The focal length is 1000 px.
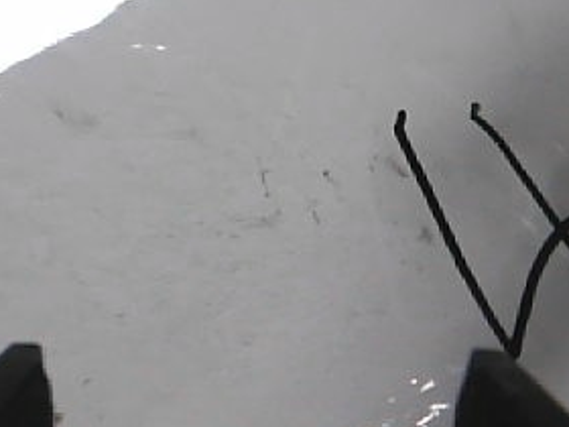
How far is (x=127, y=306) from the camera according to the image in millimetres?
238

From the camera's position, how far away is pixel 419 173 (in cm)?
26.4

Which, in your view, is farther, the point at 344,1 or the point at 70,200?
the point at 344,1

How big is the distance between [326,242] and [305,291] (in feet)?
0.045

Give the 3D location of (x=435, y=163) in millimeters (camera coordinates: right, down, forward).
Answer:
(40, -13, 266)

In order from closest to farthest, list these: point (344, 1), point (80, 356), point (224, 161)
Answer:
point (80, 356) < point (224, 161) < point (344, 1)

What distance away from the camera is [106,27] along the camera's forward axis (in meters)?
0.255

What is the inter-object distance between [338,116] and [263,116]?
0.80 inches

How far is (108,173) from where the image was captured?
0.245 m

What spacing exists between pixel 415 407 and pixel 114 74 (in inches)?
4.36

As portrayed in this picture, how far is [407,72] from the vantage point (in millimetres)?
272

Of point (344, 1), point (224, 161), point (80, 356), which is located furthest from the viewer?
point (344, 1)

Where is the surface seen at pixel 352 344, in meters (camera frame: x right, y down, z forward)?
(0.016, 0.032, 0.248)

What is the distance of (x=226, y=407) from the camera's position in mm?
237

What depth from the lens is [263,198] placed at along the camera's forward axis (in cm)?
25.3

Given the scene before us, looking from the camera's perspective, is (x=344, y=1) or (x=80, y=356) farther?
(x=344, y=1)

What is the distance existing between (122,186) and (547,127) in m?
0.118

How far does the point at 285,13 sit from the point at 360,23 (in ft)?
0.070

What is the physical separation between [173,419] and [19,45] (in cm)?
9.9

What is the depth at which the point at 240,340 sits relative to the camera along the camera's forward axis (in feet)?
0.793

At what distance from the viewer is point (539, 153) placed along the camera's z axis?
0.899 feet

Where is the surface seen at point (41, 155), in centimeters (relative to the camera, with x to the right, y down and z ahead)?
(-5.9, -1.4, 24.3)

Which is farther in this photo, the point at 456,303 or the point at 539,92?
the point at 539,92
